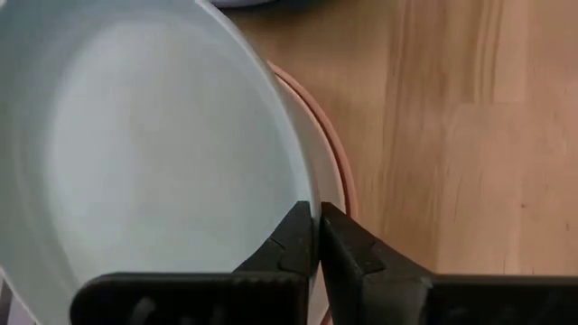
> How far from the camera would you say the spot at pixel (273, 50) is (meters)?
The camera is 0.218 m from the spot at pixel (273, 50).
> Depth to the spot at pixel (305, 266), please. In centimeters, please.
Close to 6.2 cm.
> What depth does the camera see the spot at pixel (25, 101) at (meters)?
It's roughly 0.152 m from the lens.
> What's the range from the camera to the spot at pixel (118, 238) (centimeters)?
I'd estimate 15.3 cm.
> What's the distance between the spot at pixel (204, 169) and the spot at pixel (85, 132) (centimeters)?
Straight line: 7.4 cm.
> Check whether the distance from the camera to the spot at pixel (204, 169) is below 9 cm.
No
